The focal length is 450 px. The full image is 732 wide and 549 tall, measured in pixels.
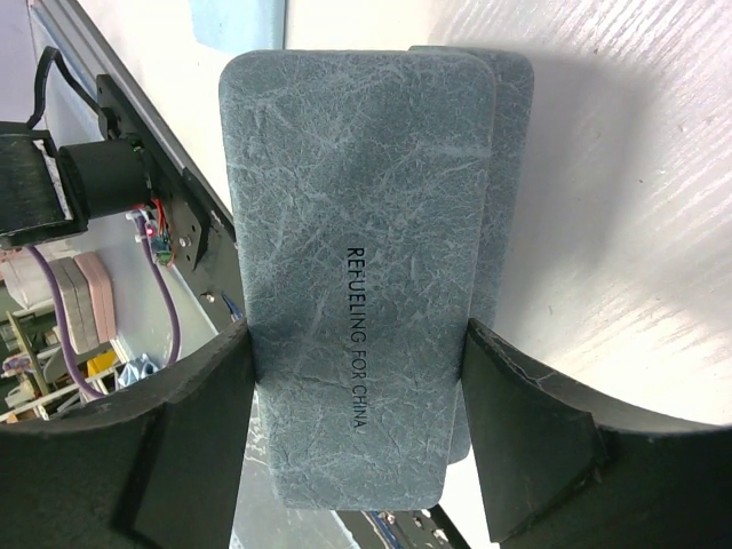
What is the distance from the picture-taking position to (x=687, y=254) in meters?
0.14

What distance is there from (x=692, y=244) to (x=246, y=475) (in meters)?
0.14

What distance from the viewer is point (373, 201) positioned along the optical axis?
0.367 ft

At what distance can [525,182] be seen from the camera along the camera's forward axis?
164mm

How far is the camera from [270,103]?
103 millimetres

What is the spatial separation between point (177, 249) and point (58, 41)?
0.937 feet

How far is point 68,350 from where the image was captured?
0.40 metres

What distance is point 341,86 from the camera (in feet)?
0.33

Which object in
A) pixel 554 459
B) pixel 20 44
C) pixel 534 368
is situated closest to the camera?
pixel 554 459

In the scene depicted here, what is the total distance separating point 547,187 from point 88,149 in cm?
35.6

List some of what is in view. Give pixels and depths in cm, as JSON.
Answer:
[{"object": "case", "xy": [356, 229], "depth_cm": 11.5}]

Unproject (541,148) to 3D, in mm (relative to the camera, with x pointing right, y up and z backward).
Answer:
(62, 45, -156)

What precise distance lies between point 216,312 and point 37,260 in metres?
0.17

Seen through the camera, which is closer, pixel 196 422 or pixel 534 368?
pixel 196 422

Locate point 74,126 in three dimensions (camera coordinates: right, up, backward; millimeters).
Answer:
(-360, 185, -546)

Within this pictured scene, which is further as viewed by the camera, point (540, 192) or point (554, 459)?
point (540, 192)

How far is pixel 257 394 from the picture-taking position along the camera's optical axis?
122mm

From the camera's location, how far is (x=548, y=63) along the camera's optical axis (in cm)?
14.5
